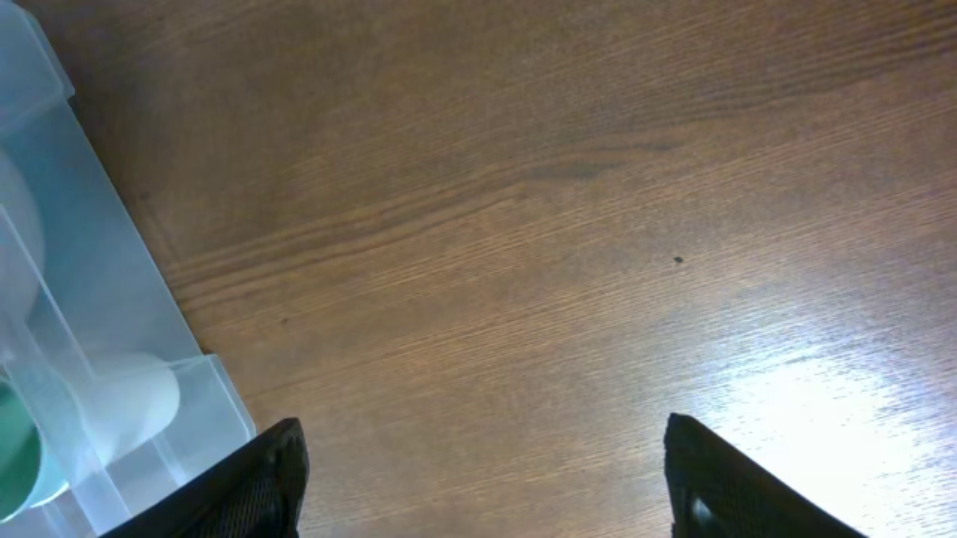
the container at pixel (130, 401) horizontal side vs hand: Left.
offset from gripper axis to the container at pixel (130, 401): 0.215m to the left; 0.129m down.
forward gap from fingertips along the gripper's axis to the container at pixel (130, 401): 0.164m.
